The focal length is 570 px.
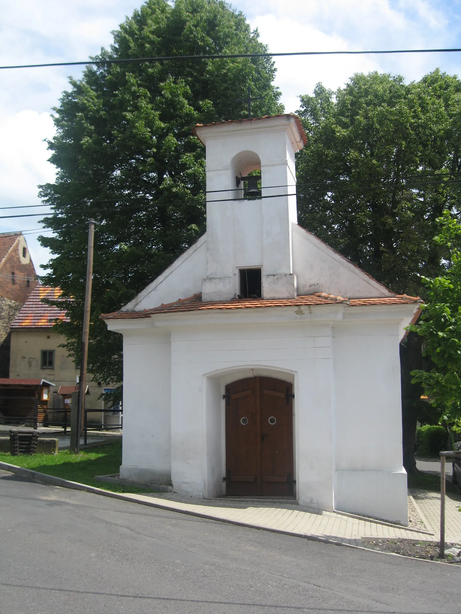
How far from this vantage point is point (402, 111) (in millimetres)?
19014

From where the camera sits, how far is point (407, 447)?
19.2 meters

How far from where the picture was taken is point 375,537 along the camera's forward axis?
368 inches

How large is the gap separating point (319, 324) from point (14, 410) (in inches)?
822

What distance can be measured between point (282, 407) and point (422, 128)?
40.1 ft

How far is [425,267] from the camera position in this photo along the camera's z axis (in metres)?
18.9

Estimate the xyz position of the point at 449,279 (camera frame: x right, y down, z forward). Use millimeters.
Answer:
(3827, -477, 9897)

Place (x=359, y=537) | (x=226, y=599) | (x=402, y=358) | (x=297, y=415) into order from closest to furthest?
(x=226, y=599) → (x=359, y=537) → (x=297, y=415) → (x=402, y=358)

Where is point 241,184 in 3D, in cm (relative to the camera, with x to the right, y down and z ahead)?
(26, -298, 1376)

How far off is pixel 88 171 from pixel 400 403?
42.8 ft

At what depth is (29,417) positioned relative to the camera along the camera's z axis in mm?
19658

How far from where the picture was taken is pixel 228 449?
12219mm

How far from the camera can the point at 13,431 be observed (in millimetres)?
14939

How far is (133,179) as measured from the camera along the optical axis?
18907 millimetres

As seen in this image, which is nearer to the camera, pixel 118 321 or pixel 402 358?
pixel 118 321

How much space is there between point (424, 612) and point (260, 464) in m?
6.28

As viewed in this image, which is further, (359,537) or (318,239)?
(318,239)

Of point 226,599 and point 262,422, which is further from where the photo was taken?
point 262,422

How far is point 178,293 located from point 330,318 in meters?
3.98

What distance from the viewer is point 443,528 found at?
8.46 meters

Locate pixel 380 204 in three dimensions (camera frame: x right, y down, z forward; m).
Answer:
(5.16, -3.55, 19.45)

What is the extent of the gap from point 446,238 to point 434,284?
44.9 inches

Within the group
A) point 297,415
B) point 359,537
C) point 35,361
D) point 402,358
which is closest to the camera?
point 359,537
